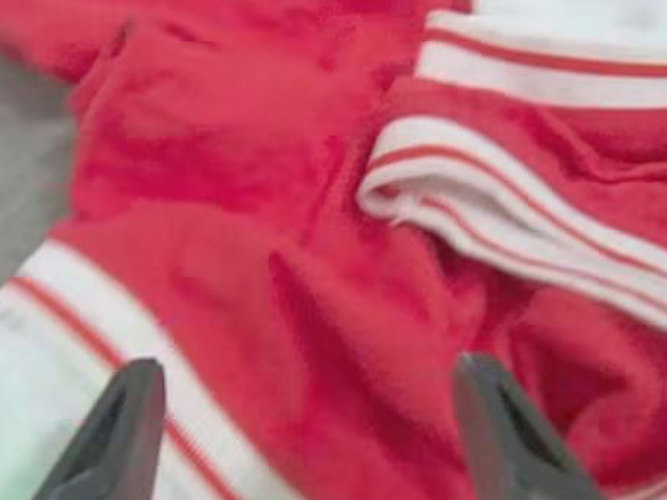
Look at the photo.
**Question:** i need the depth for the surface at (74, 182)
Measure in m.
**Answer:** 0.219 metres

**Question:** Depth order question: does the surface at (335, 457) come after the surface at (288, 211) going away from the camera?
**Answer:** nope

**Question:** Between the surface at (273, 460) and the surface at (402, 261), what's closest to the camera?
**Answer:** the surface at (273, 460)

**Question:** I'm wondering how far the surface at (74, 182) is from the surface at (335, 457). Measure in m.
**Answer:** 0.117 metres

